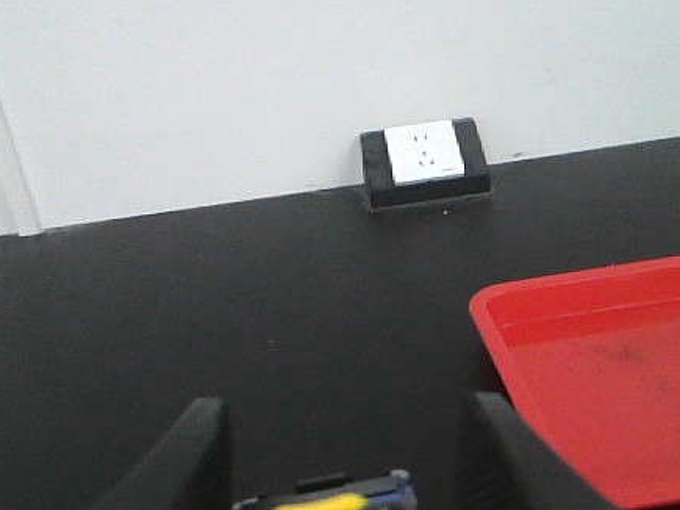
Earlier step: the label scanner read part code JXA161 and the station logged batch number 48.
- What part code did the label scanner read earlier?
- The scanner read part code JXA161.
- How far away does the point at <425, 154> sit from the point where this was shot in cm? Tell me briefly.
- Estimated at 93.2 cm.
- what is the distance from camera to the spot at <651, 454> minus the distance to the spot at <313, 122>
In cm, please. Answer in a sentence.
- Depth difference is -46.7 cm.
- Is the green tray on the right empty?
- The tray on the right is red rather than green, and the part of it in view looks empty apart from a dark smudge.
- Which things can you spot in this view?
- I can see a red tray, a white power socket in a black housing, a black surface, a pale wall, dark gripper fingers and a partly visible item with yellow and blue on it.
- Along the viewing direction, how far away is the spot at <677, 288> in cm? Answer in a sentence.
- I'd estimate 65.6 cm.
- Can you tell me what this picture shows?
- It shows a robot gripper's view of a black work surface against a pale wall, with a power socket at the back, a tray at the right and a small colourful item at the bottom edge.
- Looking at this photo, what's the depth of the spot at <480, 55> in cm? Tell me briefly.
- About 94.3 cm from the camera.
